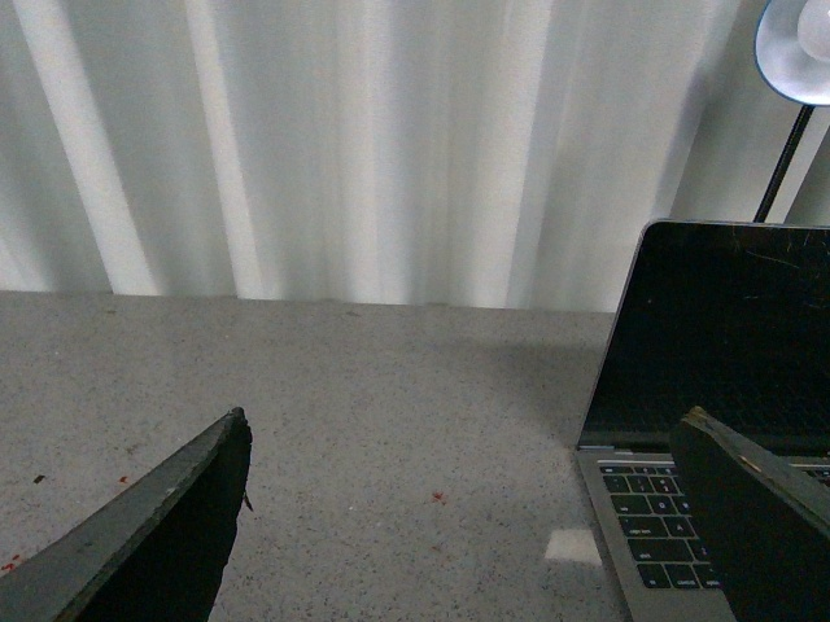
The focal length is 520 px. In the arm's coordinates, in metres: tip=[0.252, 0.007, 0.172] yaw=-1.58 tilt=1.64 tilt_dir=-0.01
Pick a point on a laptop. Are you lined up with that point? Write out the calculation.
Laptop: pixel (707, 376)
Going straight down, the gripper lands: below the picture
Offset right in the picture ≈ 0.217 m
Offset up in the picture ≈ 0.247 m
Picture right, in the arm's axes = (cos(yaw), sin(yaw)) = (cos(-1.58), sin(-1.58)) = (-0.009, -1.000)
Picture up, in the arm's axes = (-sin(yaw), cos(yaw)) = (1.000, -0.009)
Move = offset right × picture right + offset up × picture up = 0.217 × (-0.009, -1.000) + 0.247 × (1.000, -0.009) = (0.245, -0.219) m
Goal = tip + move = (0.252, 0.007) + (0.245, -0.219) = (0.497, -0.212) m
Length of the move = √(0.245² + (-0.219)²) = 0.329 m
Lined up (within 0.02 m)? 0.329 ≥ 0.02, so no
